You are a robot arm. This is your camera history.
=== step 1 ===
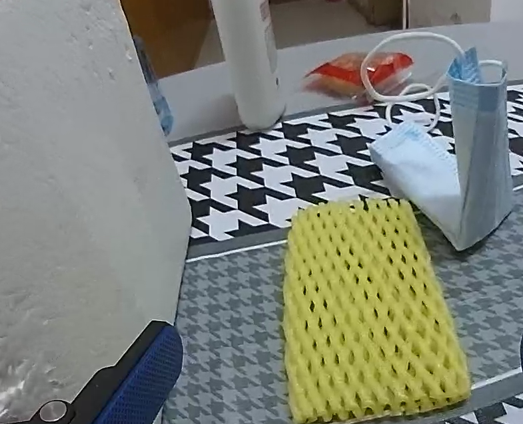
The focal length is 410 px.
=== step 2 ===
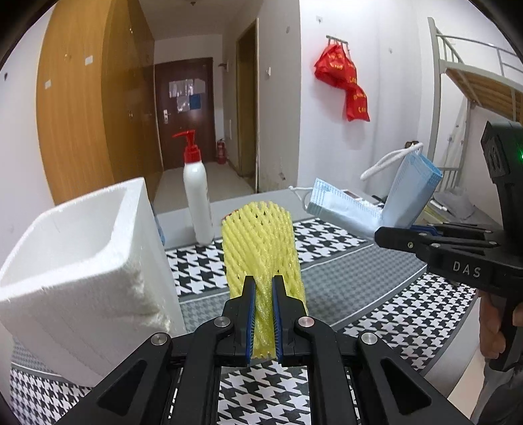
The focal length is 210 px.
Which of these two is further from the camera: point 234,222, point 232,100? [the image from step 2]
point 232,100
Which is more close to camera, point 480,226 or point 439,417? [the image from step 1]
Point 439,417 is nearer.
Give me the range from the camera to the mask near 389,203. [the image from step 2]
Its depth is about 169 mm.
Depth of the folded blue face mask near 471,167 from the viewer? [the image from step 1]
Close to 152 mm.
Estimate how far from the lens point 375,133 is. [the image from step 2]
I'd estimate 1516 mm.
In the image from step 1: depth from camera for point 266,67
Depth: 282 mm.
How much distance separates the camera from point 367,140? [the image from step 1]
Close to 273 mm.
